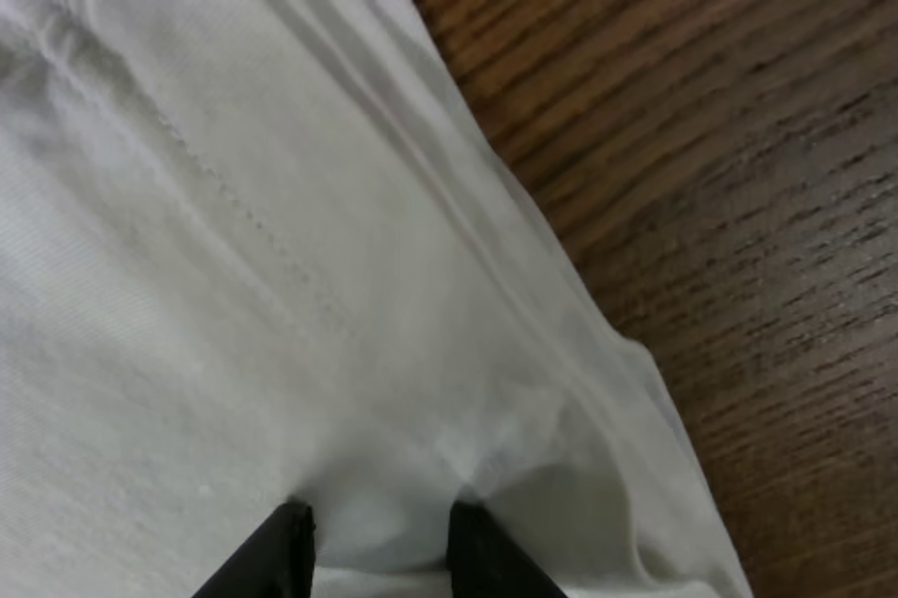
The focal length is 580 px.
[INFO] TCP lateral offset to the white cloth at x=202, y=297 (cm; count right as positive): -2.6
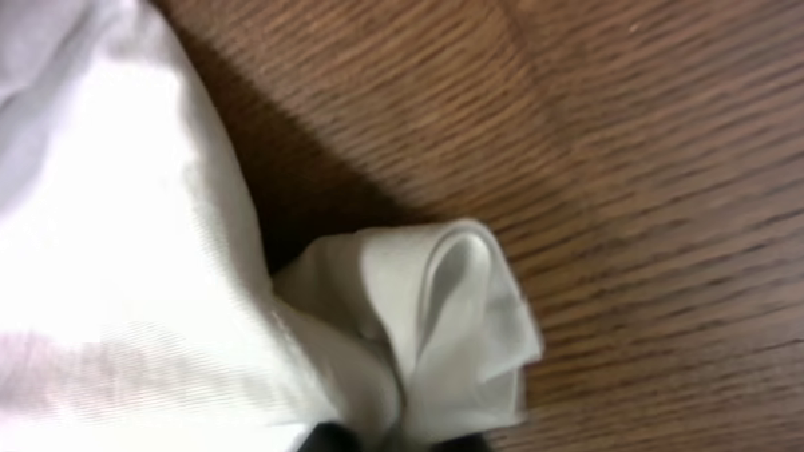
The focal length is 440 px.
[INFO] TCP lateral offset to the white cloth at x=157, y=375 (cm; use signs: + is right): -5.3
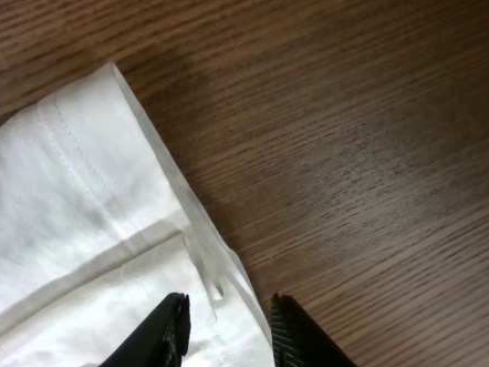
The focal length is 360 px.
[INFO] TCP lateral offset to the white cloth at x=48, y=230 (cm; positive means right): -7.0
